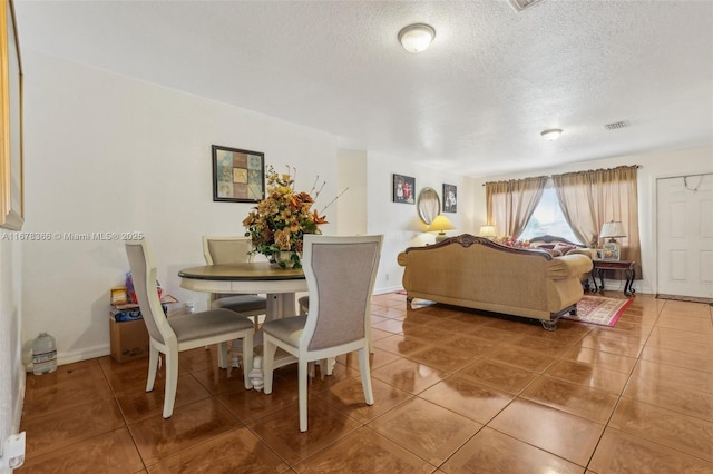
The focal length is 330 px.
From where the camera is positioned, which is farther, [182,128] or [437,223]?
[437,223]

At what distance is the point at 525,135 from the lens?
442cm

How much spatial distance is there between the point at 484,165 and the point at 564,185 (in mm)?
1526

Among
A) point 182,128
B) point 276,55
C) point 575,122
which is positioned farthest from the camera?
point 575,122

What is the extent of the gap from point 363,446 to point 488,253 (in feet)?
8.94

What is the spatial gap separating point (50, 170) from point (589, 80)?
4.40 meters

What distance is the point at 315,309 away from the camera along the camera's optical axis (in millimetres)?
1643

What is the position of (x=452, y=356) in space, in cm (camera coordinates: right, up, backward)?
(76, -94, -261)

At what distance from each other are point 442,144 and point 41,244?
4.59 metres

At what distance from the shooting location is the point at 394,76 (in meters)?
2.81

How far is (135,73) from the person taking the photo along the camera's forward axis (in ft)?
9.02

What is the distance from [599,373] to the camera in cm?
225

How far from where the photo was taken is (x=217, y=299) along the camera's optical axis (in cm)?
268

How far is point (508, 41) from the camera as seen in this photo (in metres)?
2.31

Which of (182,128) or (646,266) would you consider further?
(646,266)

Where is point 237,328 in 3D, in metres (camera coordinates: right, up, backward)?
(-0.71, -0.55, -1.99)

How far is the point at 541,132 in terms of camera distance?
4.26m

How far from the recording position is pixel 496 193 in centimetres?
717

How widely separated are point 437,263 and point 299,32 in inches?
115

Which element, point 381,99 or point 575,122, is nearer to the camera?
point 381,99

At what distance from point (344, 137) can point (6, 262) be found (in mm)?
3718

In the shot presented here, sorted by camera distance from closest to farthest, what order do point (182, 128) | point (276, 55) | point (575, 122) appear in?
point (276, 55)
point (182, 128)
point (575, 122)

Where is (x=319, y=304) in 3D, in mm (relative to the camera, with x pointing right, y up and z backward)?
(-185, -334, -1643)
